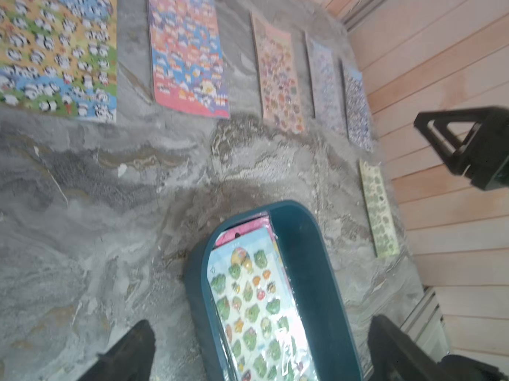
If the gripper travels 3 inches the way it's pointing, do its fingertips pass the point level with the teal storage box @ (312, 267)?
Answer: No.
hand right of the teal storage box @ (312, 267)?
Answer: No.
